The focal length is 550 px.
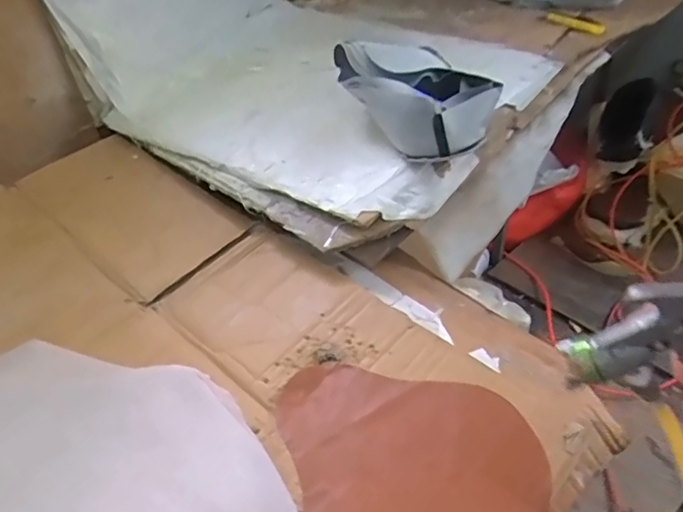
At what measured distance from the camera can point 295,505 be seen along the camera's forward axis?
598mm

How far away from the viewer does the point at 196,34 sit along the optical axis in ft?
3.989

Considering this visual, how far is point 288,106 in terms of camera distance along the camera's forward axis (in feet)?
3.462

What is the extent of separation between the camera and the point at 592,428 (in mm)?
668

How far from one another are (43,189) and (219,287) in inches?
18.47

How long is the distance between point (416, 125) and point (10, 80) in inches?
31.43

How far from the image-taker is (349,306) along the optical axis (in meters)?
0.801

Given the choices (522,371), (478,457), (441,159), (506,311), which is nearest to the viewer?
(478,457)

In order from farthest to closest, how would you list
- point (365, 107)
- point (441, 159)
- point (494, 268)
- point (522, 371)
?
point (494, 268) → point (365, 107) → point (441, 159) → point (522, 371)

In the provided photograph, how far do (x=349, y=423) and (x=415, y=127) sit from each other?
450 millimetres

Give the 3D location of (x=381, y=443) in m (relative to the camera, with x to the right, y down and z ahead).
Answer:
(0.048, 0.226, 0.656)

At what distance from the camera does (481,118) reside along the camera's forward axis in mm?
864

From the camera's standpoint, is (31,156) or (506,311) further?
(506,311)

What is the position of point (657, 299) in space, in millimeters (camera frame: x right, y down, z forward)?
(174, 24, 301)

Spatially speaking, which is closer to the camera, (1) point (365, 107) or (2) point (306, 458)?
(2) point (306, 458)

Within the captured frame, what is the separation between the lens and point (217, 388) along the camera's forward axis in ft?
2.367

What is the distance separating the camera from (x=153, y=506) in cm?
57.8

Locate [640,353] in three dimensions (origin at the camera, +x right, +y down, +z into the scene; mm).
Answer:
(179, 58, 327)

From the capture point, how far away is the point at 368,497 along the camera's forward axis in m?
0.609

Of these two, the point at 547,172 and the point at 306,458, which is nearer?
the point at 306,458

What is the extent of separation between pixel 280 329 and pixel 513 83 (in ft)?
2.088

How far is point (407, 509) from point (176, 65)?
1014 mm

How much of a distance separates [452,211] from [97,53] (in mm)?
782
